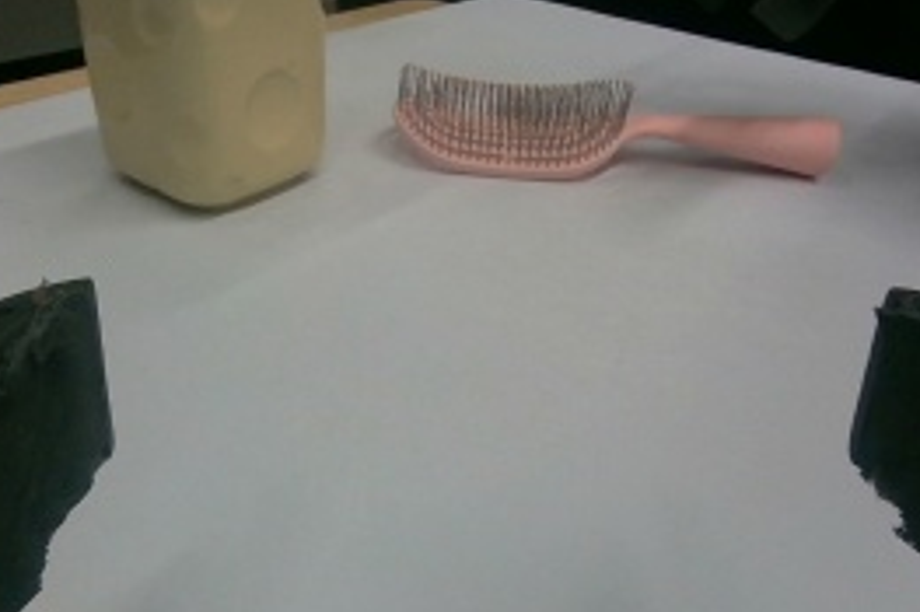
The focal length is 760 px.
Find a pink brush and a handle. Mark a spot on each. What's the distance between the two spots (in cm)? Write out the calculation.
Pink brush: at (505, 131), depth ≈ 38.3 cm
Handle: at (792, 145), depth ≈ 38.0 cm
Difference across the image ≈ 14.4 cm
Depth difference = 38.3 - 38.0 = 0.3 cm
Distance = √(difference across the image² + depth difference²) = √(14.4² + 0.3²) = 14.4 cm
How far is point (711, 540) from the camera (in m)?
0.195
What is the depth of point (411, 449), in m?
0.216
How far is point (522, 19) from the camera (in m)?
0.639
